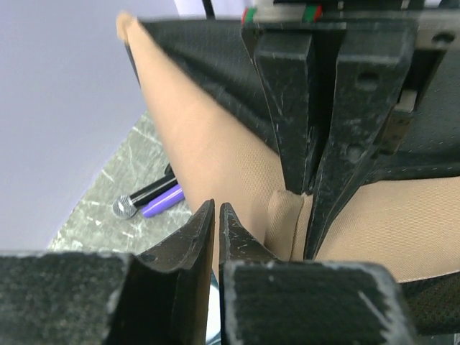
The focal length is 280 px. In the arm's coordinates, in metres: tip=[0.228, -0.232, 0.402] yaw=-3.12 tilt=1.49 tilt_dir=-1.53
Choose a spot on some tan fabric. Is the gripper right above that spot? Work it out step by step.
Tan fabric: at (401, 226)
Going straight down, the gripper lands at: (280, 317)
Offset right in the image ≈ 0.100 m
Offset up in the image ≈ 0.000 m
Image right, in the arm's axes = (cos(yaw), sin(yaw)) = (cos(-3.12), sin(-3.12)) = (-1.000, -0.022)
Image up, in the arm's axes = (-sin(yaw), cos(yaw)) = (0.022, -1.000)
Move = offset right × image right + offset up × image up = 0.100 × (-1.000, -0.022) + 0.000 × (0.022, -1.000) = (-0.100, -0.002) m
Goal = tip + move = (0.228, -0.232) + (-0.100, -0.002) = (0.128, -0.234) m
Distance to move = √((-0.100)² + (-0.002)²) = 0.100 m
Lined up (within 0.02 m)? 0.100 ≥ 0.02, so no
